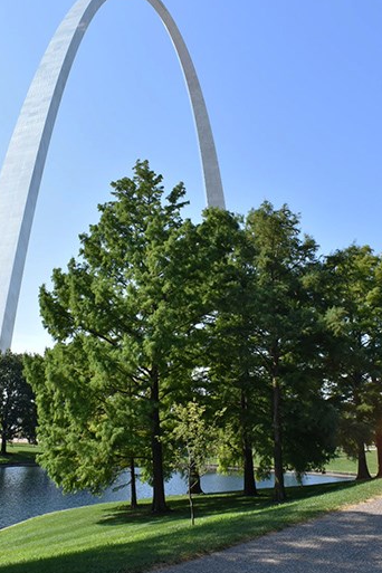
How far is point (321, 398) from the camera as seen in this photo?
22862 mm

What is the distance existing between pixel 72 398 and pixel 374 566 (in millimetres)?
13789

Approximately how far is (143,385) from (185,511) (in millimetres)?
5016

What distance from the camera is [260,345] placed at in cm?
2254

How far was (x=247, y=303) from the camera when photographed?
21.4 meters

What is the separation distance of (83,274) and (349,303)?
36.9ft

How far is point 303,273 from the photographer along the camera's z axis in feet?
77.3

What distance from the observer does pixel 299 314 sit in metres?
20.8

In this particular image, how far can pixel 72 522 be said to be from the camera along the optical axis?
22.8 metres

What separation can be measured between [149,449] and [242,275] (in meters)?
7.69

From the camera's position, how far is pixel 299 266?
2382 cm

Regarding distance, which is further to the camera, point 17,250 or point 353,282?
point 17,250

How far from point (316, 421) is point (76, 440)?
8843mm

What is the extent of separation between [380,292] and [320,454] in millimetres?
8349

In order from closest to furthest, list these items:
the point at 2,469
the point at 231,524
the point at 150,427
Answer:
1. the point at 231,524
2. the point at 150,427
3. the point at 2,469

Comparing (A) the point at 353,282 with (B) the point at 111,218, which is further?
(A) the point at 353,282

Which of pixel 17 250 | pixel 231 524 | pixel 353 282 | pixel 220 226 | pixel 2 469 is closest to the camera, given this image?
pixel 231 524

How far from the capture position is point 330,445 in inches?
927

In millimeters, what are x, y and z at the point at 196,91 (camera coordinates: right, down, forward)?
(484, -18795, 54463)

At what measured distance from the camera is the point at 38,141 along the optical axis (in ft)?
118

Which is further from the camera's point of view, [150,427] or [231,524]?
[150,427]

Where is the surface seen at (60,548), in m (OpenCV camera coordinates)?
(-3.22, 6.48, 14.35)

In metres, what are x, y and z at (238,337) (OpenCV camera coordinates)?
(1.81, 1.95, 22.03)
